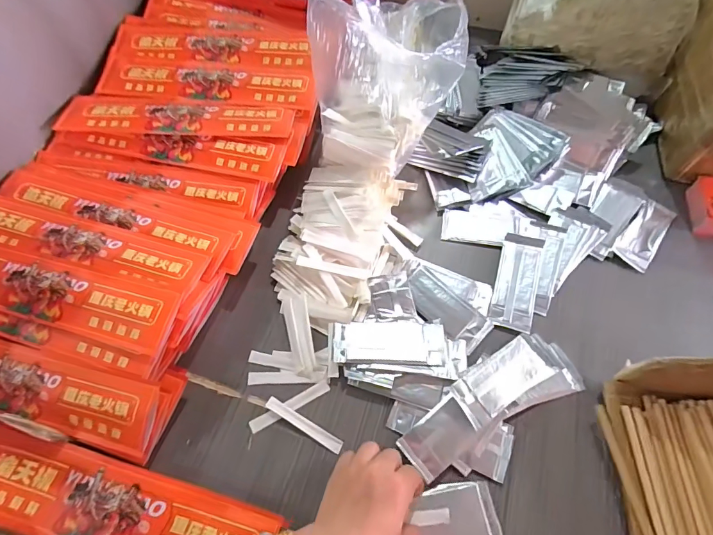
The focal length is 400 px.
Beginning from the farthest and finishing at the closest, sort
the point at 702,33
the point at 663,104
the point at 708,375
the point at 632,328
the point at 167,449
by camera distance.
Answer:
the point at 663,104 → the point at 702,33 → the point at 632,328 → the point at 167,449 → the point at 708,375

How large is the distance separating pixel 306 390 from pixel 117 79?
0.539m

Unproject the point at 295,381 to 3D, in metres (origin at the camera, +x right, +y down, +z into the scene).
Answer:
(-0.068, 0.127, 0.447)

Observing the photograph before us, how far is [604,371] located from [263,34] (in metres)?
0.649

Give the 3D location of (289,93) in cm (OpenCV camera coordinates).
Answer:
(-9.5, -24.8, 56.8)

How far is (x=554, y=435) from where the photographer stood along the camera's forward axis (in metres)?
0.420

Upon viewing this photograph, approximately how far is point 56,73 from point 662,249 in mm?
889

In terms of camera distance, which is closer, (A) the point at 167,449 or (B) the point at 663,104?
(A) the point at 167,449

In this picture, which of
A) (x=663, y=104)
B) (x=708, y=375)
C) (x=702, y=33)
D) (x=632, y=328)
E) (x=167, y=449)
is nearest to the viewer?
(x=708, y=375)

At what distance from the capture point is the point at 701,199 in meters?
0.537

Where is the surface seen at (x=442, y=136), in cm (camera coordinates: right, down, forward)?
(12.7, -19.1, 58.7)

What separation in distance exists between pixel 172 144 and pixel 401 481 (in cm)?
50.7

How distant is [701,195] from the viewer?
54.0 centimetres

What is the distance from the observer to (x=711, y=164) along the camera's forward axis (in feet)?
1.784

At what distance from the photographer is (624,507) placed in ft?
1.256

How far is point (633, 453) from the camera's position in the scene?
0.389 m

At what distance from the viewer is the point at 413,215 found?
1.831 feet

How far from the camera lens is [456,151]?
557 mm

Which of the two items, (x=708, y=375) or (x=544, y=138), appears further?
(x=544, y=138)

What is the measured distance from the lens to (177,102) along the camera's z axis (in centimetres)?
57.2

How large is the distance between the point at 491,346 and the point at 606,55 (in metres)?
0.539

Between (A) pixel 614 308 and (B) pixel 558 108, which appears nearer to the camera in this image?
(A) pixel 614 308

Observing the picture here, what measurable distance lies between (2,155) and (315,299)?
1.703ft
